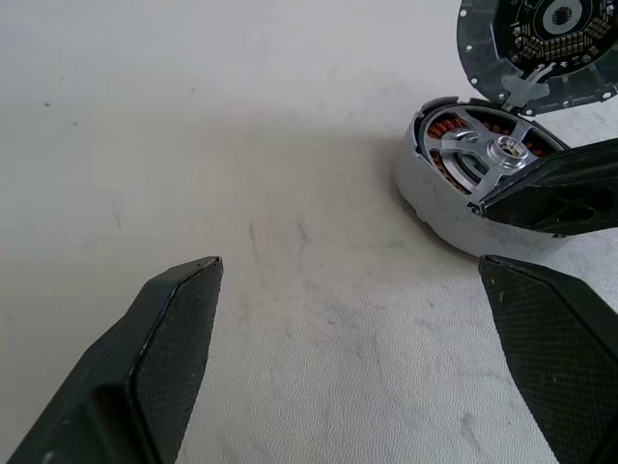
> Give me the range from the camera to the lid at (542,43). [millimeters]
146mm
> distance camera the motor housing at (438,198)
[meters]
0.153m
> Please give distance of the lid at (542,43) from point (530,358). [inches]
5.1in
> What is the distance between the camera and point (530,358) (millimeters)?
78mm
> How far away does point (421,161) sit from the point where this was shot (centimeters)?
15.6cm
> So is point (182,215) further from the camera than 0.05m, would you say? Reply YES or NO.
YES
